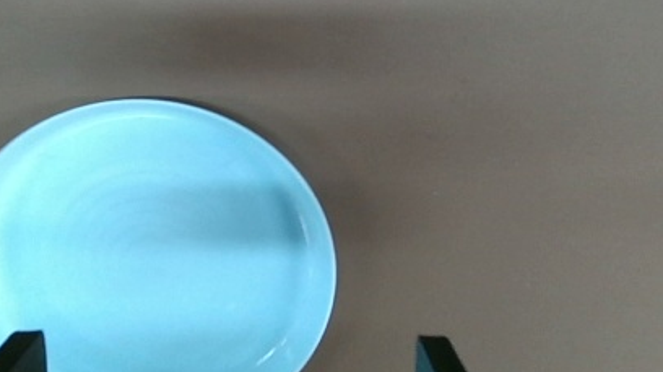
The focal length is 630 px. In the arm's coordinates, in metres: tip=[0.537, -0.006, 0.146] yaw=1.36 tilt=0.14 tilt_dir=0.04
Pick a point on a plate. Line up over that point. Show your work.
Plate: at (138, 229)
Spot straight below the gripper: (242, 169)
Error right in the picture ≈ -0.052 m
Error up in the picture ≈ -0.033 m
Picture right, in the arm's axes = (cos(yaw), sin(yaw)) = (cos(1.36), sin(1.36)) = (0.209, 0.978)
Picture up, in the arm's axes = (-sin(yaw), cos(yaw)) = (-0.978, 0.209)
Move = error right × picture right + error up × picture up = -0.052 × (0.209, 0.978) + (-0.033) × (-0.978, 0.209) = (0.021, -0.058) m
Target = tip + move = (0.537, -0.006) + (0.021, -0.058) = (0.558, -0.064) m
Length of the move = √(0.021² + (-0.058)²) = 0.062 m
Lined up already (within 0.02 m)? 0.062 ≥ 0.02, so no
